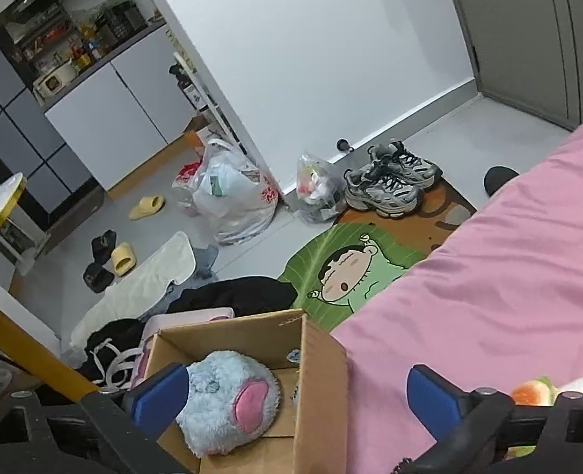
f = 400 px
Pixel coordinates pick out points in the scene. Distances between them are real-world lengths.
Tell me how far it is between pixel (272,168) and pixel (307,328). Round it.

104 cm

How far is pixel (31,206) from where the picture was taken? Round it.

246 cm

Any idea how far pixel (225,51) is from pixel (297,222)? Round it.

59 cm

What's the camera depth reading for pixel (252,237)? Round it.

135 cm

Estimate the camera's range to pixel (45,92). Round it.

185 cm

Find the depth of pixel (297,222). Round it.

131 cm

Work out which of pixel (225,51) and pixel (307,328) is closer to the camera.

Pixel (307,328)

